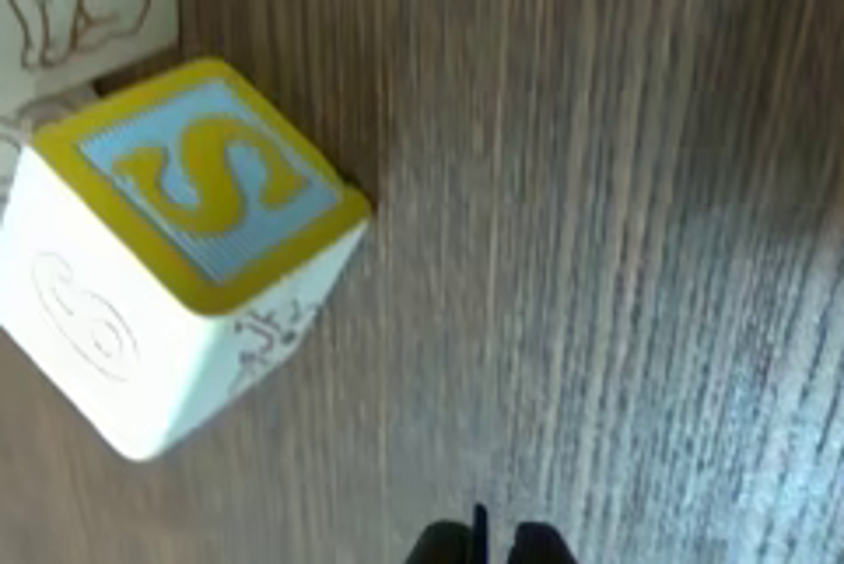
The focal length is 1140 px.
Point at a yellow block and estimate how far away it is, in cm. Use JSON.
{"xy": [180, 159], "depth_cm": 12.8}
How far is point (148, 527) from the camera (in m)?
0.20
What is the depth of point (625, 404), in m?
0.13
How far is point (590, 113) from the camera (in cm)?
11.6
